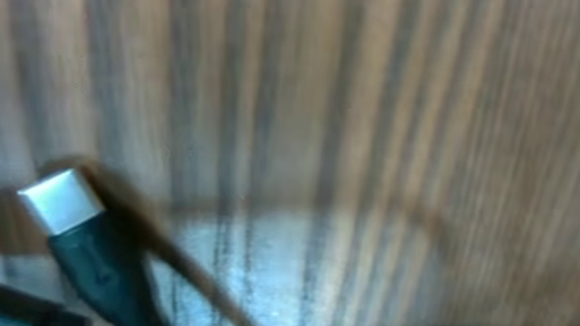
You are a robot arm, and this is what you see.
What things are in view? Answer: A dark plug-like object with a silver tip, a striped wood-look surface, a pale shiny patch and a dark shape in the lower left corner.
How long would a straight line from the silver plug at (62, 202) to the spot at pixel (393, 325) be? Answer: Estimated: 2.6 inches.
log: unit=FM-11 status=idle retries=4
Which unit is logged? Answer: FM-11
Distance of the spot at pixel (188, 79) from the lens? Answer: About 2.9 inches from the camera.
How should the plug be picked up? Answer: Gently, by its dark body.
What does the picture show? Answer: A blurry close-up shows a dark connector with a silver metal end over a brown, wood-grain surface.
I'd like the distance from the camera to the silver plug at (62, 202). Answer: Depth: 3.1 inches.
